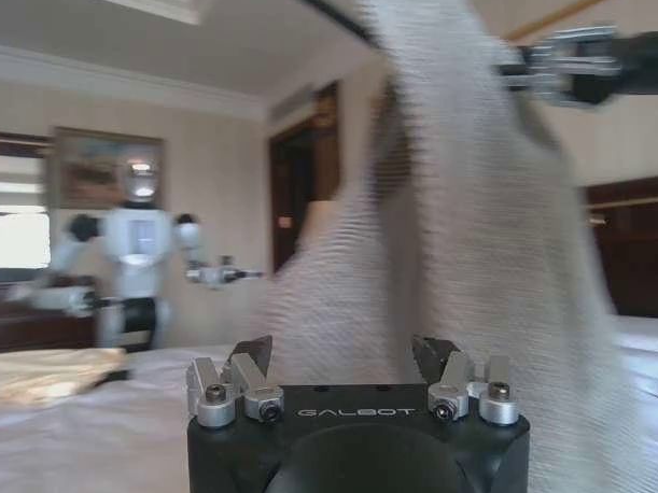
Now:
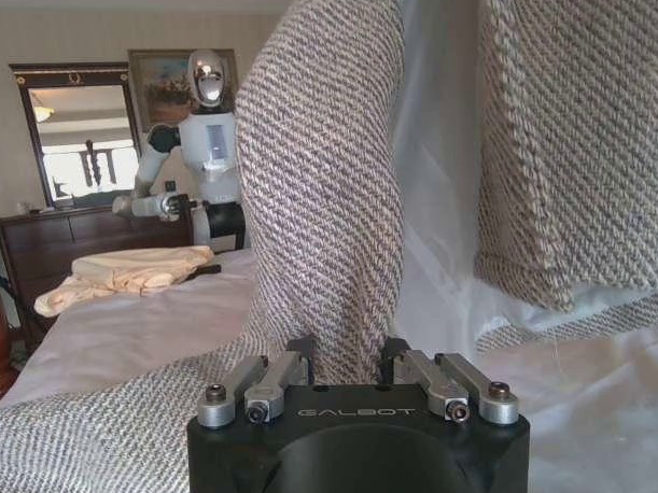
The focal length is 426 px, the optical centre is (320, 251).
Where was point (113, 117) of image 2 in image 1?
[23, 190]
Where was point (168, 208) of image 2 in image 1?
[79, 306]
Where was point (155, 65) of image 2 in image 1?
[80, 143]
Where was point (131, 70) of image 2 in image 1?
[54, 146]
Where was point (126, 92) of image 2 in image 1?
[44, 165]
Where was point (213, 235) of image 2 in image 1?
[125, 329]
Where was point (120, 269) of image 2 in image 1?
[14, 375]
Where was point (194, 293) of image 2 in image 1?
[102, 409]
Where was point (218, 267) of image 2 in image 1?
[129, 373]
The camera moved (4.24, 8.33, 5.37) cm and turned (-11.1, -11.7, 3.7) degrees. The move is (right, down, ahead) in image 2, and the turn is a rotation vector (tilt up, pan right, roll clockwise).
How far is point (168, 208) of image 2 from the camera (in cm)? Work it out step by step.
In image 1: (79, 306)
Lens distortion: small
Without the rotation = (79, 306) rotated by (11.1, 11.7, -3.7) degrees = (186, 233)
Shift in y = 233 − 208 = 25 px
Pixels from centre = 233 − 251 = -18 px
Depth = (focal length × move down − pixels from centre × move ahead) ÷ shift = (426 × 8.33 − (-18) × 5.37) ÷ 25 = (3548.58 − (-96.66)) ÷ 25 = 3645.24 ÷ 25 = 145.8 cm
